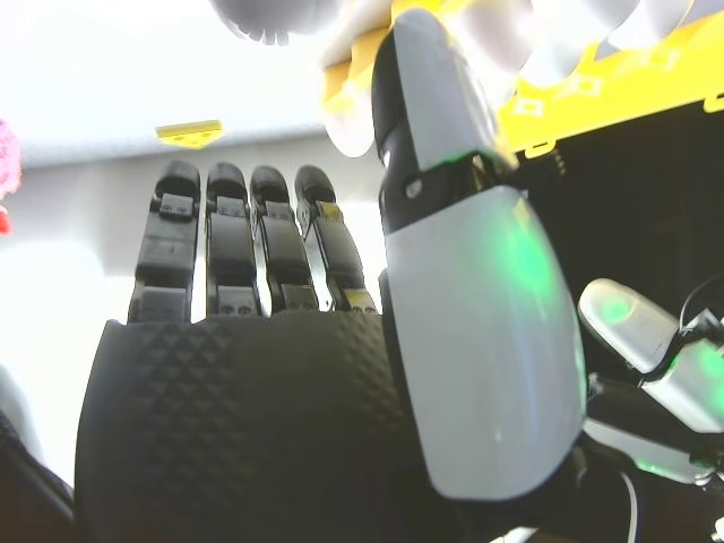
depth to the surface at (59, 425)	37 cm.
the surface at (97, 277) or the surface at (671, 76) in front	The surface at (671, 76).
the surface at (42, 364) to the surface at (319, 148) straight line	39 cm.
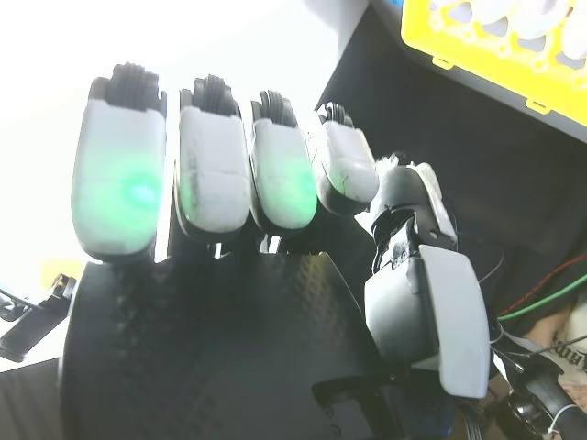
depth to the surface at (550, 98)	31 cm.
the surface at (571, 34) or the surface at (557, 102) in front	The surface at (571, 34).
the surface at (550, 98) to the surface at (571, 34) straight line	12 cm.
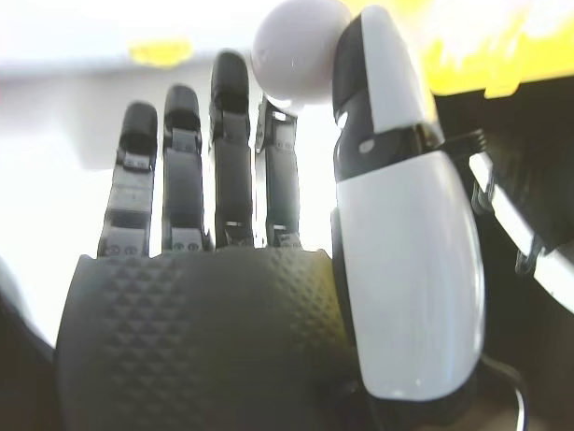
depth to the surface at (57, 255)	36 cm.
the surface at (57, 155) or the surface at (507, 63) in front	The surface at (507, 63).
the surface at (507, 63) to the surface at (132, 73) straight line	36 cm.
